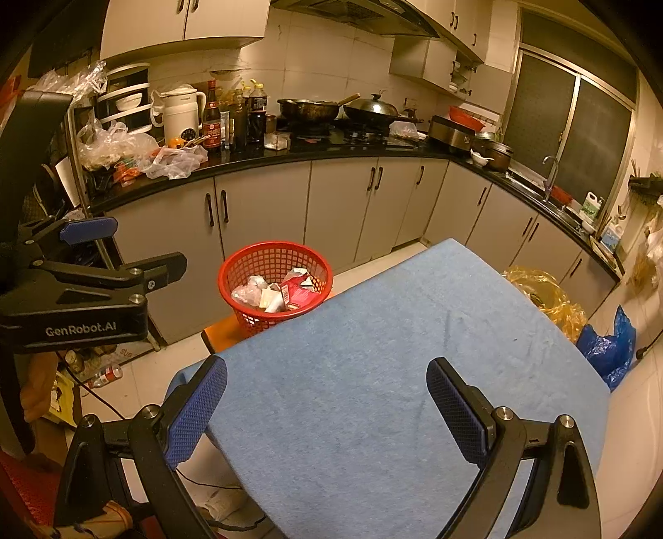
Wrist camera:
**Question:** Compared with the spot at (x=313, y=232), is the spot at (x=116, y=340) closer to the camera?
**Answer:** Yes.

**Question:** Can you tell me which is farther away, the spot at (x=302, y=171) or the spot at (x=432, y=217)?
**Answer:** The spot at (x=432, y=217).

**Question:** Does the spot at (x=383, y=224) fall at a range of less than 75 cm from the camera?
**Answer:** No.

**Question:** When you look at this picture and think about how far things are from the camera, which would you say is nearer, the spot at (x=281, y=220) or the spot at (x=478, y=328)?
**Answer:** The spot at (x=478, y=328).

